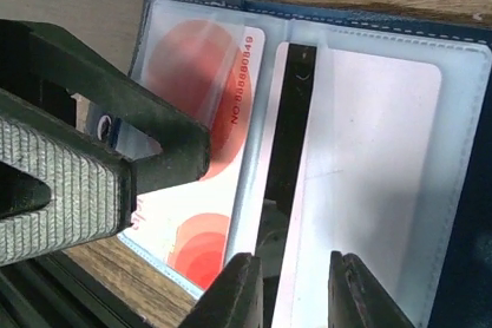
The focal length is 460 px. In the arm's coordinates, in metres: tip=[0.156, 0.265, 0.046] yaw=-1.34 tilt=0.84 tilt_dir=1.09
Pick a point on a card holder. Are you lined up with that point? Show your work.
Card holder: at (477, 198)
Going straight down, the gripper lands at: (380, 252)
Offset right in the image ~ 0.029 m
Offset up in the image ~ 0.017 m
Image right, in the arm's axes = (cos(yaw), sin(yaw)) = (cos(-1.34), sin(-1.34)) = (0.229, -0.973)
Image up, in the arm's axes = (-sin(yaw), cos(yaw)) = (0.973, 0.229)
Move = offset right * image right + offset up * image up = 0.029 * (0.229, -0.973) + 0.017 * (0.973, 0.229) = (0.023, -0.024) m
Goal = tip + move = (0.156, 0.265) + (0.023, -0.024) = (0.179, 0.241) m
Length of the move = sqrt(0.023**2 + (-0.024)**2) = 0.033 m
Lined up (within 0.02 m)? 0.033 >= 0.02, so no
